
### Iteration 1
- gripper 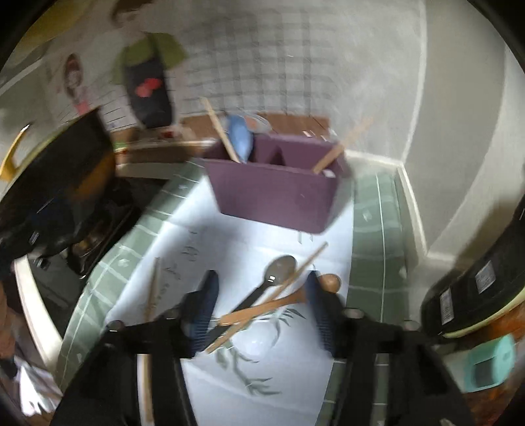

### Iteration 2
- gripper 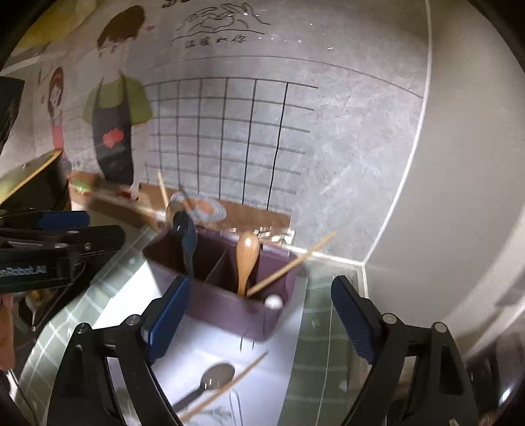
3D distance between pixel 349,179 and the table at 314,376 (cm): 27.2
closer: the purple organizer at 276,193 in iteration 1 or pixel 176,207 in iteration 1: purple organizer at 276,193 in iteration 1
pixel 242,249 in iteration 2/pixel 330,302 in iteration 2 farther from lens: pixel 330,302 in iteration 2
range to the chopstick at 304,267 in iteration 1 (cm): 24.8
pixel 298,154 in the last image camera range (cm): 25.4
